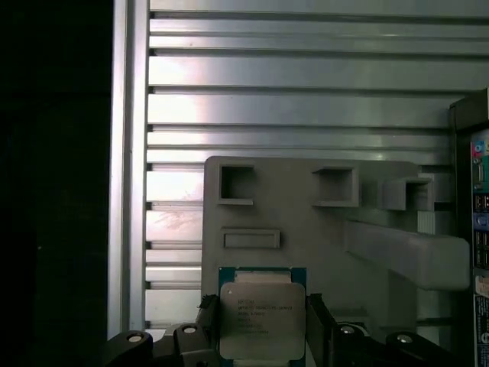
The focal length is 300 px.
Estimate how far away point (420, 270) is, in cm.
16.7
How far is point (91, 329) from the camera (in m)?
1.105
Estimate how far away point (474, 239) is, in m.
0.292
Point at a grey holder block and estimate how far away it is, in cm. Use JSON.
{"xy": [433, 261], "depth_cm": 16.5}
